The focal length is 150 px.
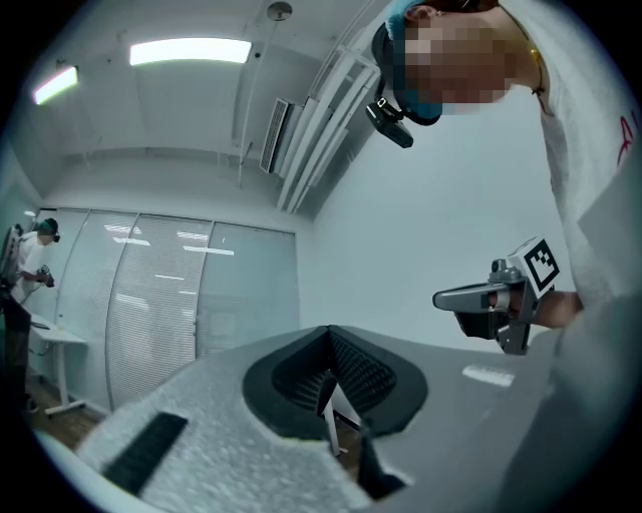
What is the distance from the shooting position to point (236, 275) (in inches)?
60.56

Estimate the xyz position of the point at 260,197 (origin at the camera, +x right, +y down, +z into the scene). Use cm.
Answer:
(-93.9, -84.5, 206.1)

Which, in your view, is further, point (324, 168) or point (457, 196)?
point (324, 168)

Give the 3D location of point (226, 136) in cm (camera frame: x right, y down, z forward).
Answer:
(-135.9, -164.8, 156.9)

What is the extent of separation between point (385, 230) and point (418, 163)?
52.7 centimetres

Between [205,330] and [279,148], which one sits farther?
[279,148]

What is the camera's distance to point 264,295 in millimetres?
1599

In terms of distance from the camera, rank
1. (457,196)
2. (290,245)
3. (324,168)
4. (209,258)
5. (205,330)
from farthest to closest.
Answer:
(290,245) → (324,168) → (209,258) → (205,330) → (457,196)

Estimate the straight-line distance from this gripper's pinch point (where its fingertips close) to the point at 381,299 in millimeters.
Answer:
1022

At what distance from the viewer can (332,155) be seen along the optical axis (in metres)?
1.568

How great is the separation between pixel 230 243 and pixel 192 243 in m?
0.448

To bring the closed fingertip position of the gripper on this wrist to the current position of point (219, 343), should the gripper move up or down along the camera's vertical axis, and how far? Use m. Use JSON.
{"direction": "down", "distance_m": 0.814}

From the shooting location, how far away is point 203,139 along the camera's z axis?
1477 millimetres

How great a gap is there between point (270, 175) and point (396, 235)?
7.491 feet

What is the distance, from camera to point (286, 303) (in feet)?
5.504

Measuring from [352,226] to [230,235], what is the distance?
1.431m

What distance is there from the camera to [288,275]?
182.6 cm

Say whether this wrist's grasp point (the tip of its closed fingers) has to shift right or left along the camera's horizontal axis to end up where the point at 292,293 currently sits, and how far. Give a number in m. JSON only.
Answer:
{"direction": "left", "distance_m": 0.386}

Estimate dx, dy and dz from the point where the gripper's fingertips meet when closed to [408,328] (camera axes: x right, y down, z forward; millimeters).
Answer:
(500, 387, 683)

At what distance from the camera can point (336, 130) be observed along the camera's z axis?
128.7 cm

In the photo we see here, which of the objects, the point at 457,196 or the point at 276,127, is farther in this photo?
the point at 276,127

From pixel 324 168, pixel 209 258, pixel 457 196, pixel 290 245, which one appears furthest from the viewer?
pixel 290 245

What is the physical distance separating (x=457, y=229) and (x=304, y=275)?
163.2 centimetres

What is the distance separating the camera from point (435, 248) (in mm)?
725

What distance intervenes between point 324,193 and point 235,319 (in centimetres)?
193.0

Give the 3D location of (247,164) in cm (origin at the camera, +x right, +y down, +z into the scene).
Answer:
(-125.9, -148.4, 211.9)

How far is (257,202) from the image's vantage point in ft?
6.585
